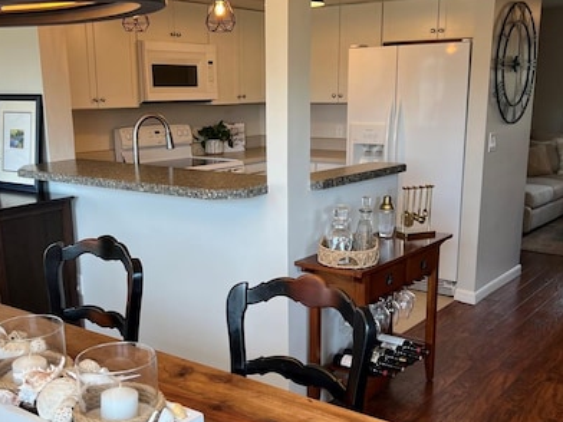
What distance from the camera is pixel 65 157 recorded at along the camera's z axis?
143 inches

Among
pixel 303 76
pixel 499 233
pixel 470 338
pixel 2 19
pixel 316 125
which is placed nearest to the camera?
pixel 2 19

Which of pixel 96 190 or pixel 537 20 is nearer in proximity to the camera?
pixel 96 190

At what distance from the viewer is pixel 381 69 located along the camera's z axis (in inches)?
189

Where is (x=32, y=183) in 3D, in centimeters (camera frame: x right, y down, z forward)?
(-130, -14, 350)

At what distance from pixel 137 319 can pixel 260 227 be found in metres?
0.95

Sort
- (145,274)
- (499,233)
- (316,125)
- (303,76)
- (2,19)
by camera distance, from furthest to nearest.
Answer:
1. (316,125)
2. (499,233)
3. (145,274)
4. (303,76)
5. (2,19)

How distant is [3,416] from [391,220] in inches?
88.4

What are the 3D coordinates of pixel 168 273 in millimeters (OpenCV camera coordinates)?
(-539, 299, 3207)

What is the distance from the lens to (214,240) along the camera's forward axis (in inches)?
118

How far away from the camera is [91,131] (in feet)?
16.9

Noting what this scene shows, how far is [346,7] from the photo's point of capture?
19.3ft

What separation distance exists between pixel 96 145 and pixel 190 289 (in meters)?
2.42

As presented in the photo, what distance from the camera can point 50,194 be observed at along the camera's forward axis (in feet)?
11.3

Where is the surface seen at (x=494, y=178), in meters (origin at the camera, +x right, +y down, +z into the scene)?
(1.44, -0.21, 4.68)

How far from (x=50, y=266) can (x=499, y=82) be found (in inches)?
132

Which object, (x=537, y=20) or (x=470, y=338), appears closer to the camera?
(x=470, y=338)

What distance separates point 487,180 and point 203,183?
242 centimetres

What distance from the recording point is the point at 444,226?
470cm

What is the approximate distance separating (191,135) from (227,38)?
2.85 feet

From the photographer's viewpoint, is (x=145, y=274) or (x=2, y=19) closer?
(x=2, y=19)

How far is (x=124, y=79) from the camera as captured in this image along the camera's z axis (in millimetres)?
4916

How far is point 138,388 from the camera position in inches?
48.1
